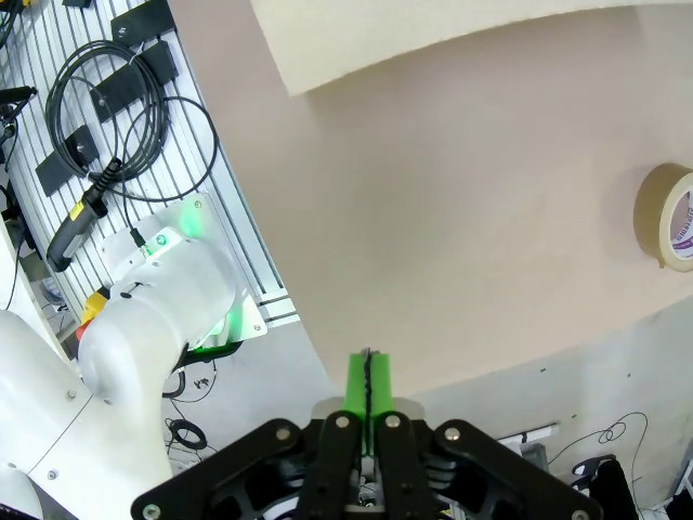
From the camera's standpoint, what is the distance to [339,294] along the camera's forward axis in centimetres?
41.0

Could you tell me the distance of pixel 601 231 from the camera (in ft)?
1.176

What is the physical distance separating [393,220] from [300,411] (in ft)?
5.257

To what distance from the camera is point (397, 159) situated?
1.150 ft

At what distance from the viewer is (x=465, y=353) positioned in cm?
42.7

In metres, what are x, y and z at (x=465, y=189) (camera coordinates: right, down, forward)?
(0.107, -0.076, 0.356)

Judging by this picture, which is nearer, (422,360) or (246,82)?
(246,82)

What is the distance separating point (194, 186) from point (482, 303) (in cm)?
41.5

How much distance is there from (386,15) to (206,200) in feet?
1.308

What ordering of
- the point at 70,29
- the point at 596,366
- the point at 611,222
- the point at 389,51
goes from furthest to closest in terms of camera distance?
the point at 596,366 → the point at 70,29 → the point at 611,222 → the point at 389,51

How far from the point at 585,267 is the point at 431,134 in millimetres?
222

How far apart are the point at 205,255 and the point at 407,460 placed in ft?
1.630

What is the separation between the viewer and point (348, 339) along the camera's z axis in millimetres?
430

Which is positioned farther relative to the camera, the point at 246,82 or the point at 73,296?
the point at 73,296

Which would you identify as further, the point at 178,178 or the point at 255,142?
the point at 178,178

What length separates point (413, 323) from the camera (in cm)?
41.7

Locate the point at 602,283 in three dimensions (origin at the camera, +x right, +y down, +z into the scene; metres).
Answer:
(0.285, 0.016, 0.381)

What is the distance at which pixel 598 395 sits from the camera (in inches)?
66.66

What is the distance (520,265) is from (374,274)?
0.154 metres

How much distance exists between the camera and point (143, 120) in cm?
48.7

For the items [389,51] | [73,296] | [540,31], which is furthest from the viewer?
[73,296]

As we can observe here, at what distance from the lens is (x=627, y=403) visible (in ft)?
5.626

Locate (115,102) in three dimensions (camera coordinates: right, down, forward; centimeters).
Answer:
(-35.2, -24.7, 46.9)
